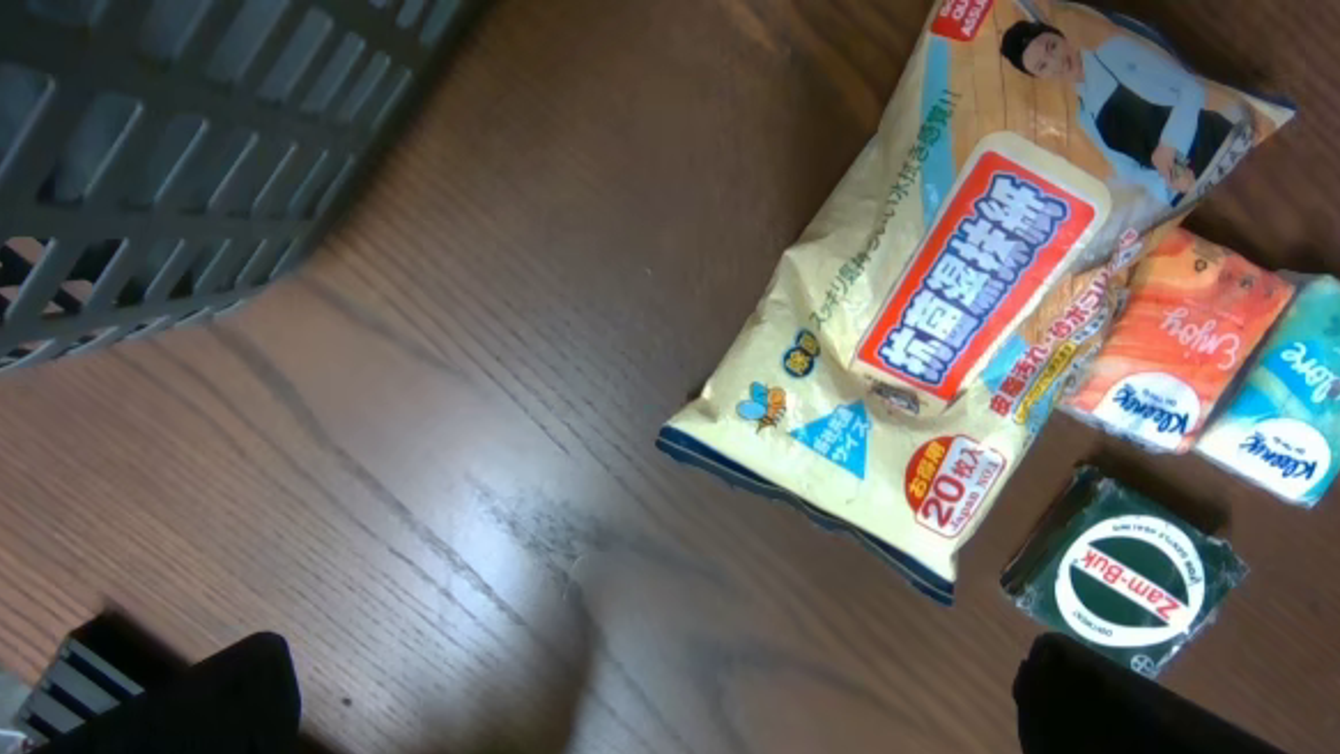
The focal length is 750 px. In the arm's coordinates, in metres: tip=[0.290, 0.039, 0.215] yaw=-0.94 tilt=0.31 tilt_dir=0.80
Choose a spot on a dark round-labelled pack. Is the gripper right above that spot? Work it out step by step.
Dark round-labelled pack: at (1120, 575)
Where the gripper would land: (674, 428)
Gap right in the image ≈ 0.174 m
Gap up in the image ≈ -0.055 m
Image right, in the arm's axes = (cos(yaw), sin(yaw)) = (cos(-0.94), sin(-0.94)) = (0.590, -0.808)
Image up, in the arm's axes = (-sin(yaw), cos(yaw)) = (0.808, 0.590)
Move = gap right × image right + gap up × image up = 0.174 × (0.590, -0.808) + (-0.055) × (0.808, 0.590) = (0.058, -0.173) m
Target = tip + move = (0.290, 0.039) + (0.058, -0.173) = (0.348, -0.134) m
Length of the move = √(0.058² + (-0.173)²) = 0.182 m
Lined up (within 0.02 m)? 0.182 ≥ 0.02, so no
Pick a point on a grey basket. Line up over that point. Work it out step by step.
Grey basket: at (145, 134)
Where the gripper would land: (674, 428)
Gap right in the image ≈ -0.117 m
Gap up in the image ≈ 0.084 m
Image right, in the arm's axes = (cos(yaw), sin(yaw)) = (cos(-0.94), sin(-0.94)) = (0.590, -0.808)
Image up, in the arm's axes = (-sin(yaw), cos(yaw)) = (0.808, 0.590)
Move = gap right × image right + gap up × image up = -0.117 × (0.590, -0.808) + 0.084 × (0.808, 0.590) = (-0.001, 0.144) m
Target = tip + move = (0.290, 0.039) + (-0.001, 0.144) = (0.289, 0.183) m
Length of the move = √((-0.001)² + 0.144²) = 0.144 m
Lined up before the move (within 0.02 m)? 0.144 ≥ 0.02, so no
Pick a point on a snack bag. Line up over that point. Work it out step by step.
Snack bag: at (1053, 139)
Where the gripper would land: (674, 428)
Gap right in the image ≈ 0.122 m
Gap up in the image ≈ 0.102 m
Image right, in the arm's axes = (cos(yaw), sin(yaw)) = (cos(-0.94), sin(-0.94)) = (0.590, -0.808)
Image up, in the arm's axes = (-sin(yaw), cos(yaw)) = (0.808, 0.590)
Move = gap right × image right + gap up × image up = 0.122 × (0.590, -0.808) + 0.102 × (0.808, 0.590) = (0.154, -0.038) m
Target = tip + move = (0.290, 0.039) + (0.154, -0.038) = (0.444, 0.001) m
Length of the move = √(0.154² + (-0.038)²) = 0.159 m
Lined up before the move (within 0.02 m)? 0.159 ≥ 0.02, so no
